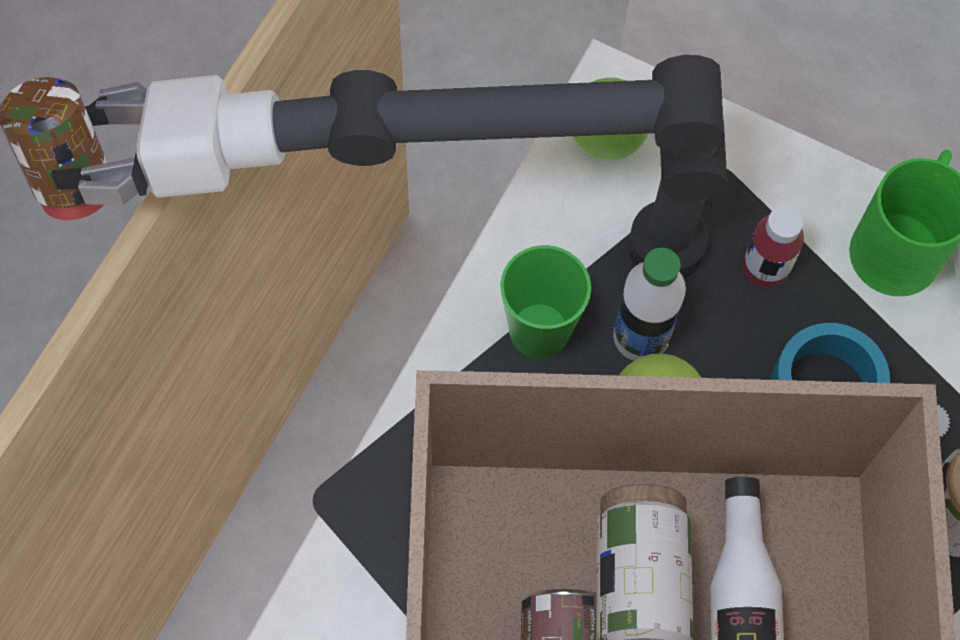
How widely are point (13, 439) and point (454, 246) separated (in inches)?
39.26

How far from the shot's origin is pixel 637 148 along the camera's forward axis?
5.238 feet

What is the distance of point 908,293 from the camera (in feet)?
5.169

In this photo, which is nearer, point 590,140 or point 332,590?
point 332,590

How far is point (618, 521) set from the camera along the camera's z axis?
138.1 centimetres

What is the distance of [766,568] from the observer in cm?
142.6

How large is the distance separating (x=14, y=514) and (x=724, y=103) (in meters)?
0.764

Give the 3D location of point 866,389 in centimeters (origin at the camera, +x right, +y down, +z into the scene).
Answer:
(29.7, 5.3, 131.1)

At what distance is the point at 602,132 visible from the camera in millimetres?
1343

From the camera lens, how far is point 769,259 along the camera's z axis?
1.525 m

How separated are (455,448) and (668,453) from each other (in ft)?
0.598

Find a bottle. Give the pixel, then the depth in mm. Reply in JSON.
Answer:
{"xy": [774, 247], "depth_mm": 1511}

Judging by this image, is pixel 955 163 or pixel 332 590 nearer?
pixel 332 590

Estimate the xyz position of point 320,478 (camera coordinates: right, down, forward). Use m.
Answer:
(-0.204, 0.203, 2.180)

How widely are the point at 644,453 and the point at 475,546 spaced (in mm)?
168

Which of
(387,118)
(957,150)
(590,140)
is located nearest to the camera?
(387,118)

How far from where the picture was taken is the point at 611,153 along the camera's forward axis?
1586 mm

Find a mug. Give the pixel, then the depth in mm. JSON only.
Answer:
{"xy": [916, 215], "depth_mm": 1599}

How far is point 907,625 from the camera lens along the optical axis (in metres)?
1.335
